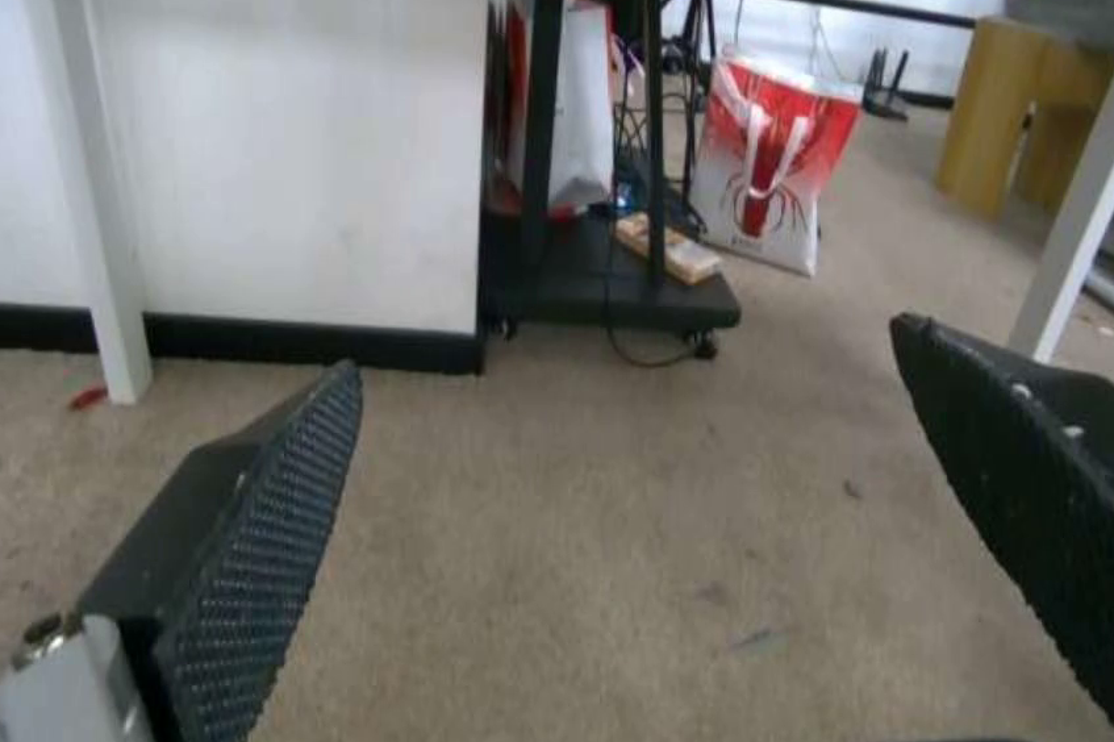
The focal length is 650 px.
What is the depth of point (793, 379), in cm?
104.7
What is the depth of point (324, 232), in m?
0.836
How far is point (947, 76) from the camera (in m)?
3.035
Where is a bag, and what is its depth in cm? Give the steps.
Pixel: (776, 126)
Endpoints: (702, 145), (827, 179)
Apparent span = sqrt((827 - 702)**2 + (179 - 145)**2) = 130 px
Physical span ~ 25.6 cm
Distance = focal length * physical span / apparent span = 650 * 25.6 / 130 = 128.0 cm
